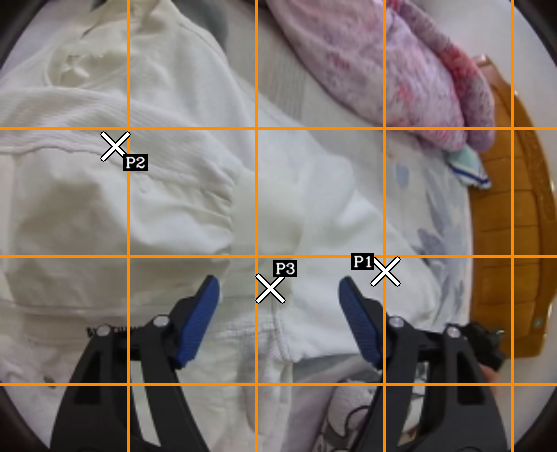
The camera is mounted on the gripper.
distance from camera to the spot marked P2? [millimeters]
102 mm
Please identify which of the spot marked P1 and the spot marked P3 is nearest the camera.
the spot marked P3
